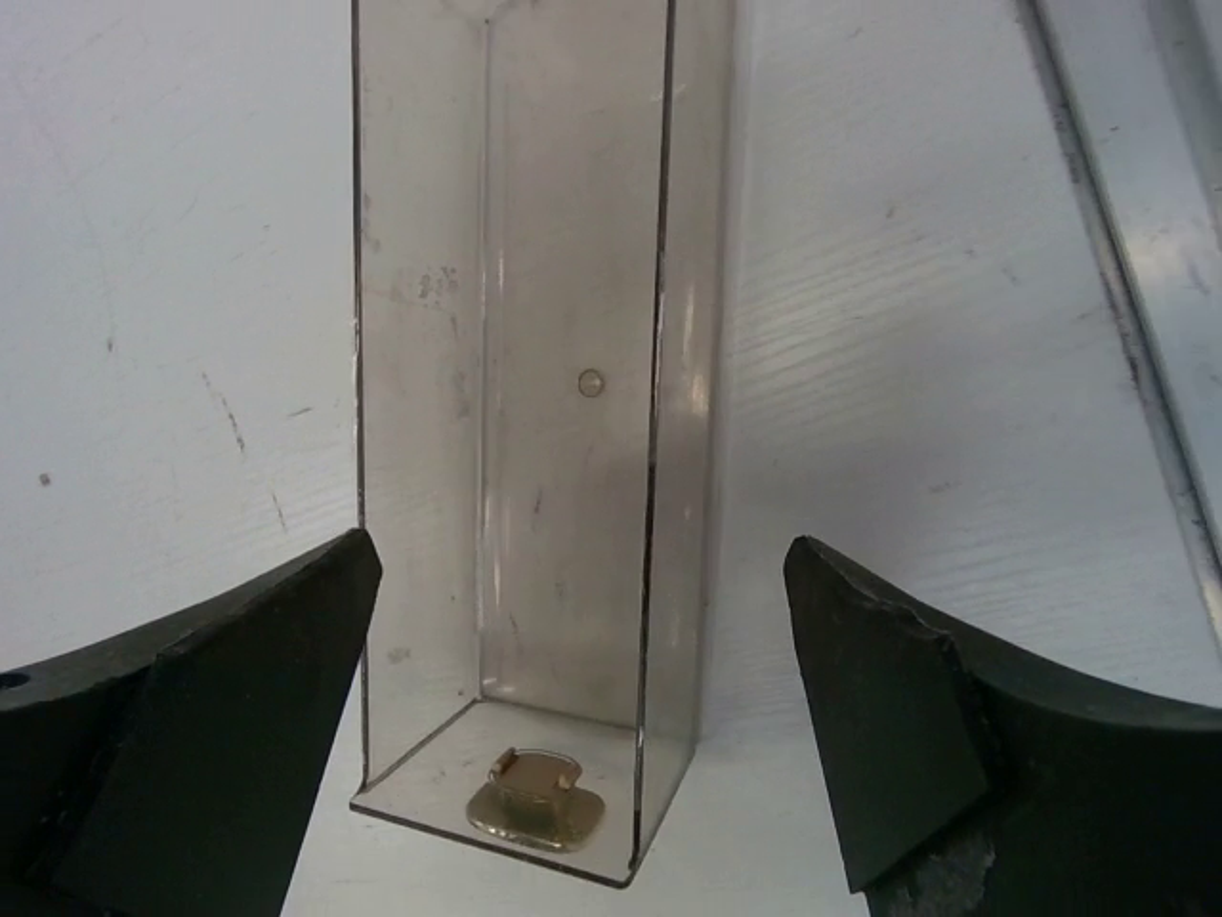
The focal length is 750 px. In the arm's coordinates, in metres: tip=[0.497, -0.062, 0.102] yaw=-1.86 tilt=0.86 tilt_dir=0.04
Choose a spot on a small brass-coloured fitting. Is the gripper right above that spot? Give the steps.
Small brass-coloured fitting: at (526, 793)
Spot straight below the gripper: (683, 503)
Offset right in the picture ≈ -0.034 m
Offset up in the picture ≈ -0.079 m
Picture right, in the arm's axes = (cos(yaw), sin(yaw)) = (cos(-1.86), sin(-1.86)) = (-0.285, -0.958)
Picture up, in the arm's axes = (-sin(yaw), cos(yaw)) = (0.958, -0.285)
Move = offset right * picture right + offset up * picture up = -0.034 * (-0.285, -0.958) + (-0.079) * (0.958, -0.285) = (-0.066, 0.055) m
New position = tip + move = (0.497, -0.062) + (-0.066, 0.055) = (0.431, -0.007) m
Distance to move = sqrt((-0.066)^2 + 0.055^2) = 0.086 m
Lined up (within 0.02 m)? 0.086 >= 0.02, so no
